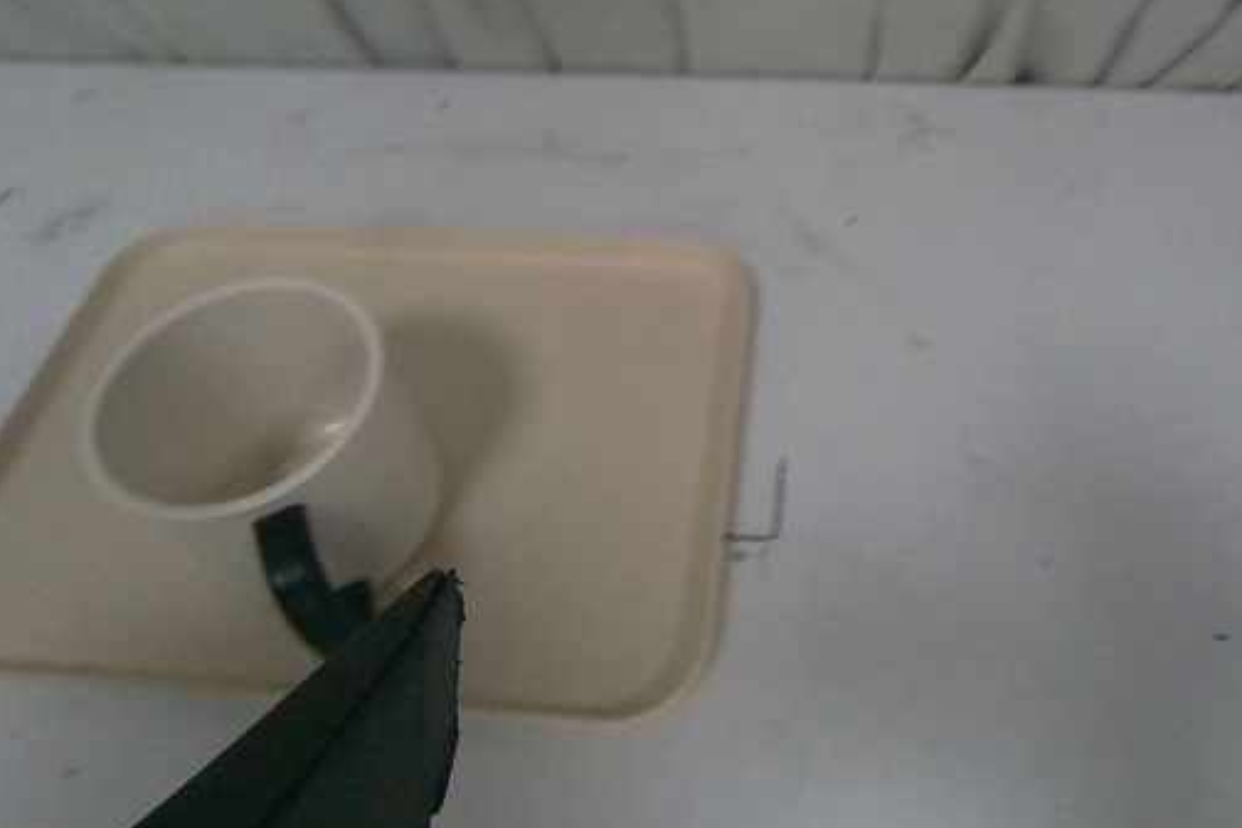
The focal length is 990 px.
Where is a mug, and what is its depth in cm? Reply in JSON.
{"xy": [274, 432], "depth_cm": 39.8}
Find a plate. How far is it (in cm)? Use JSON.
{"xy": [619, 469], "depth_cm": 39.4}
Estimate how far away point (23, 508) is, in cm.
39.1
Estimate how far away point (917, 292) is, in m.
0.449
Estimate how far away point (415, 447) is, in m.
0.350
